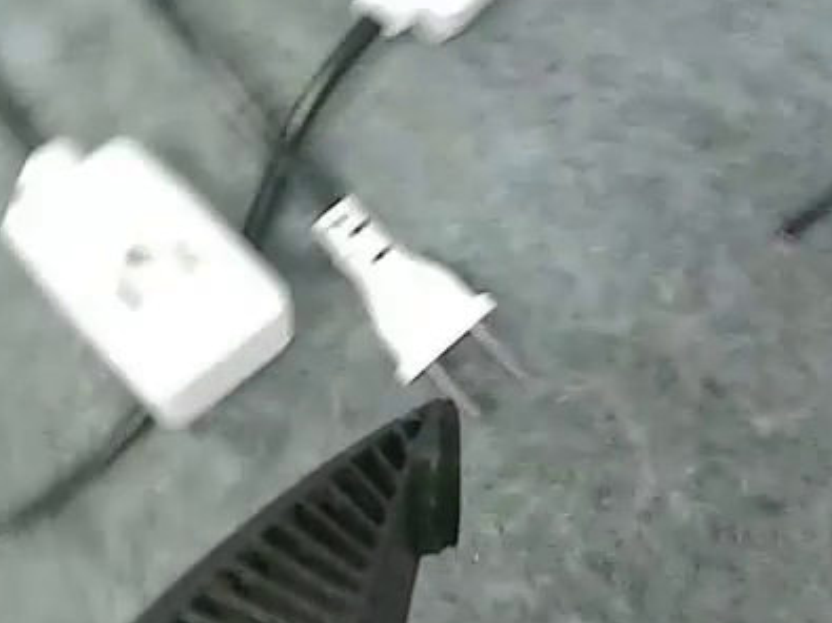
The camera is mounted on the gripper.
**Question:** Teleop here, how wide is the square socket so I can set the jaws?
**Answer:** Maybe 0.033 m.

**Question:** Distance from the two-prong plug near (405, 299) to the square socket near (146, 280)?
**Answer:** I get 0.051 m.

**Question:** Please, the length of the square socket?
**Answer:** That's around 0.061 m.

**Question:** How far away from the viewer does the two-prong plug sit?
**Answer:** Looks like 0.198 m.

